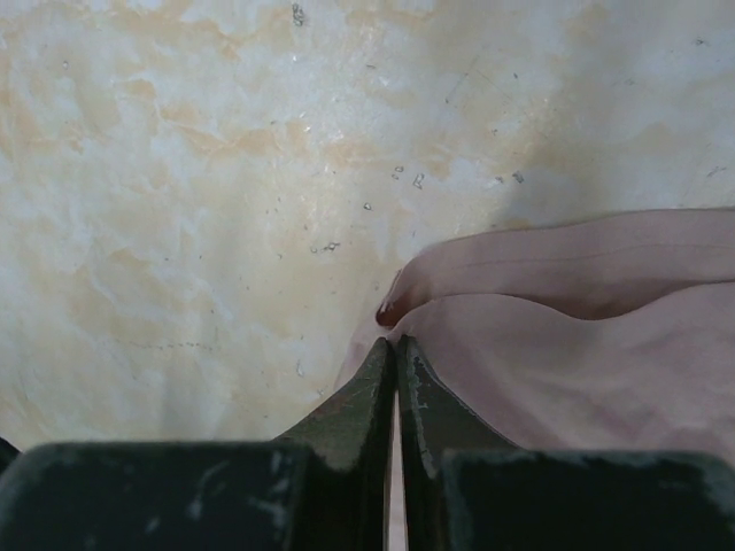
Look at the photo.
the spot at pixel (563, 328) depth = 5 inches
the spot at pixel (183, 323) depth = 8 inches
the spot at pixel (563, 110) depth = 5 inches
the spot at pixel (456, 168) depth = 5 inches
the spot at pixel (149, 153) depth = 7 inches
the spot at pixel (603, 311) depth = 5 inches
